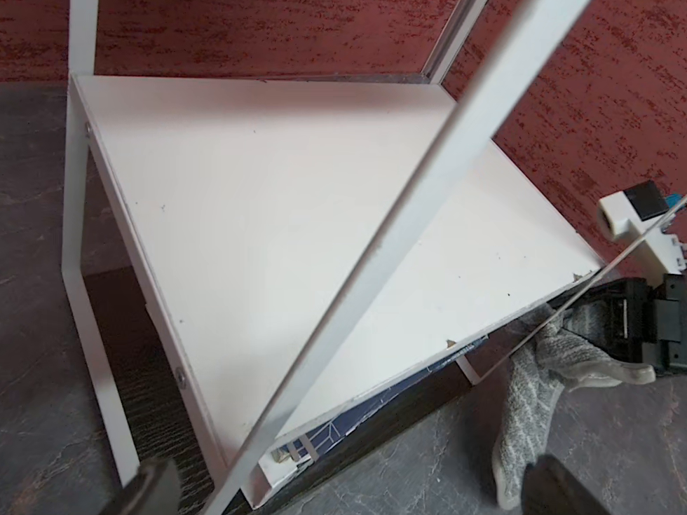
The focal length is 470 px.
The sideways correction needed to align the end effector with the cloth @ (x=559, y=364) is 16.2 cm right.
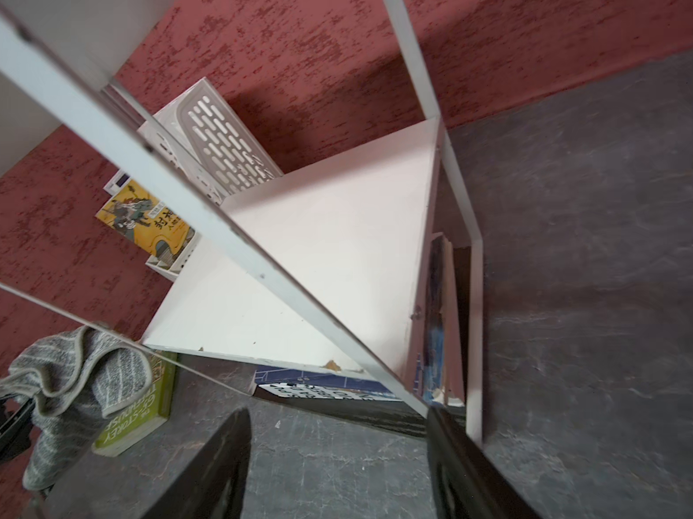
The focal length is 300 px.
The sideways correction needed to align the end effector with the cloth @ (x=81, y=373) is 26.2 cm left.
